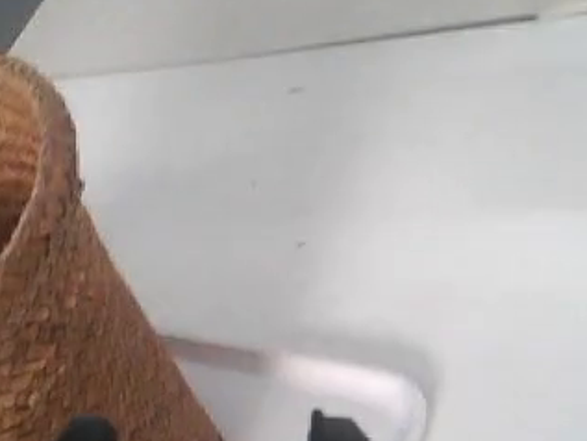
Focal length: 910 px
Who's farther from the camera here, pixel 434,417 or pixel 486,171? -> pixel 486,171
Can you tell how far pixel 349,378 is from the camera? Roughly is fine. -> approximately 20 in
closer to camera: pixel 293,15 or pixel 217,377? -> pixel 217,377
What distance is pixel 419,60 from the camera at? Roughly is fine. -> approximately 28 in
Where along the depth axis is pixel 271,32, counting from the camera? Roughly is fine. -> approximately 32 in
